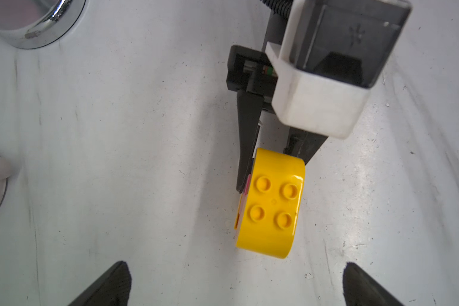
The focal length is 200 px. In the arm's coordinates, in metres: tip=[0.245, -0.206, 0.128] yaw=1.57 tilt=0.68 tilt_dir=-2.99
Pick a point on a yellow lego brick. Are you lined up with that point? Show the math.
Yellow lego brick: pixel (270, 198)
Where the gripper would land, going straight down: (251, 234)
Error right in the picture ≈ 0.018 m
Error up in the picture ≈ 0.033 m
Picture right, in the arm's axes = (cos(yaw), sin(yaw)) = (cos(1.57), sin(1.57)) = (0.001, 1.000)
Picture up, in the arm's axes = (-sin(yaw), cos(yaw)) = (-1.000, 0.001)
Move = error right · picture right + error up · picture up = 0.018 · (0.001, 1.000) + 0.033 · (-1.000, 0.001) = (-0.033, 0.018) m
Goal = tip + move = (0.245, -0.206) + (-0.033, 0.018) = (0.212, -0.188) m
Distance to move = √((-0.033)² + 0.018²) = 0.038 m
Lined up (within 0.02 m)? 0.038 ≥ 0.02, so no
